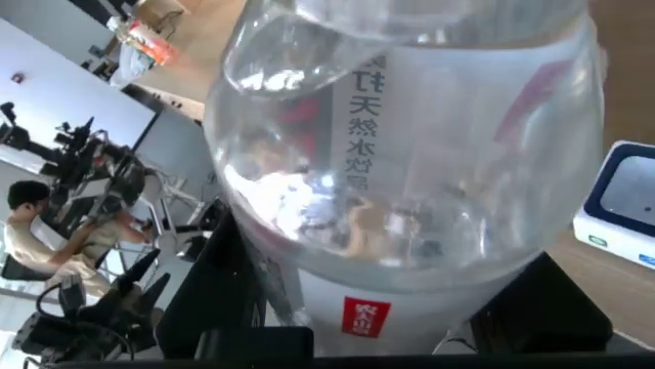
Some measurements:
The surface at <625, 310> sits 35.4 cm from the camera.
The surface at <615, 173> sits 36.8 cm from the camera.
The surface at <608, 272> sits 37.7 cm from the camera.
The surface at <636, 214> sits 34.1 cm from the camera.
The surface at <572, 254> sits 40.6 cm from the camera.
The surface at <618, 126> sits 44.8 cm from the camera.
